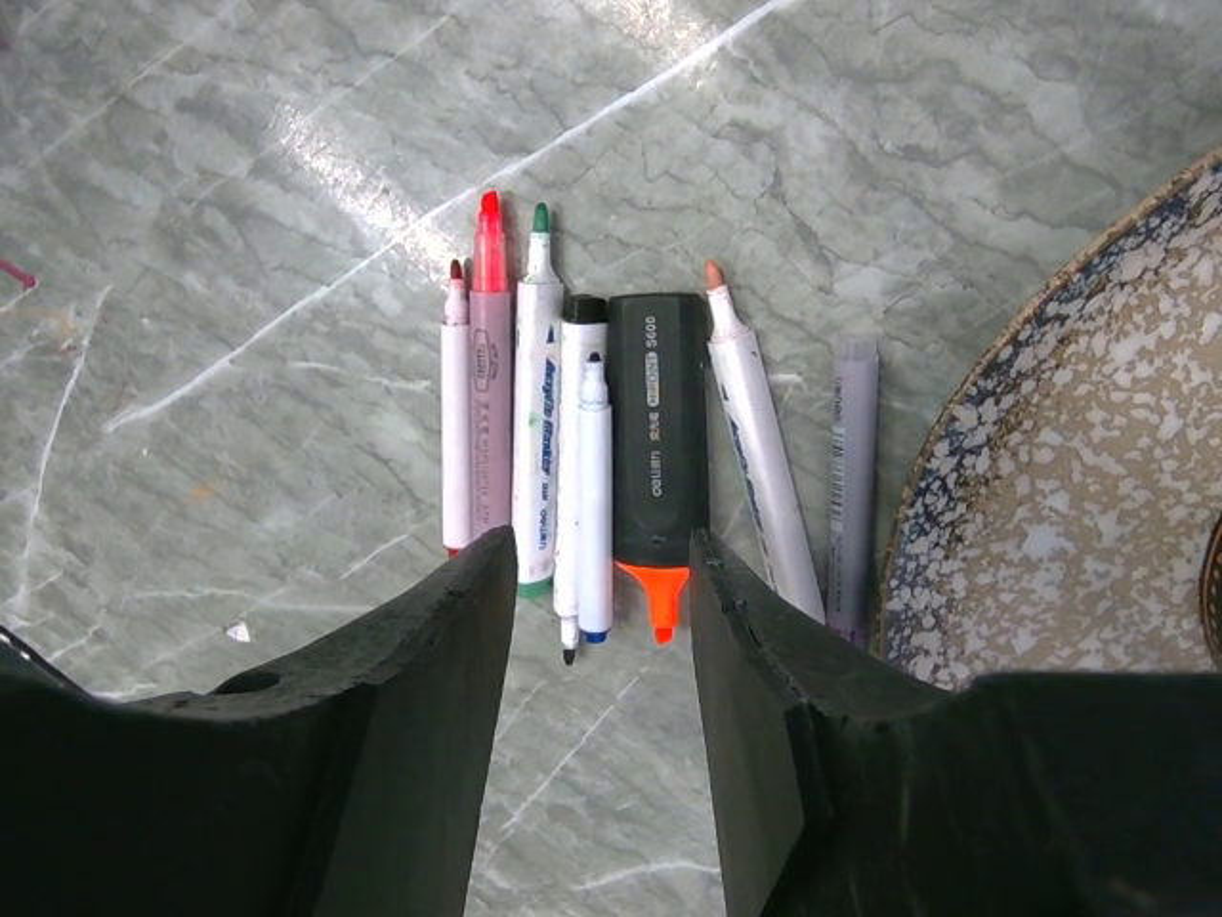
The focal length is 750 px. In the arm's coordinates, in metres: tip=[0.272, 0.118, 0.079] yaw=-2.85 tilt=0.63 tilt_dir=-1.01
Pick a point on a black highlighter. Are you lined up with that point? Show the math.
Black highlighter: at (659, 451)
Going straight down, the gripper lands at: (646, 470)
Gap right in the image ~ 0.004 m
Gap up in the image ~ 0.005 m
Image right, in the arm's axes = (cos(yaw), sin(yaw)) = (cos(-2.85), sin(-2.85)) = (-0.958, -0.287)
Image up, in the arm's axes = (-sin(yaw), cos(yaw)) = (0.287, -0.958)
Move = gap right * image right + gap up * image up = 0.004 * (-0.958, -0.287) + 0.005 * (0.287, -0.958) = (-0.002, -0.006) m
Target = tip + move = (0.272, 0.118) + (-0.002, -0.006) = (0.270, 0.112) m
Length of the move = sqrt((-0.002)**2 + (-0.006)**2) = 0.006 m
Lined up (within 0.02 m)? 0.006 < 0.02, so yes
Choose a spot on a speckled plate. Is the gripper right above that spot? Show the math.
Speckled plate: at (1070, 478)
Going straight down, the gripper lands at: (646, 470)
Gap right in the image ~ 0.106 m
Gap up in the image ~ 0.002 m
Image right, in the arm's axes = (cos(yaw), sin(yaw)) = (cos(-2.85), sin(-2.85)) = (-0.958, -0.287)
Image up, in the arm's axes = (-sin(yaw), cos(yaw)) = (0.287, -0.958)
Move = gap right * image right + gap up * image up = 0.106 * (-0.958, -0.287) + 0.002 * (0.287, -0.958) = (-0.101, -0.032) m
Target = tip + move = (0.272, 0.118) + (-0.101, -0.032) = (0.171, 0.086) m
Length of the move = sqrt((-0.101)**2 + (-0.032)**2) = 0.106 m
Lined up (within 0.02 m)? 0.106 >= 0.02, so no
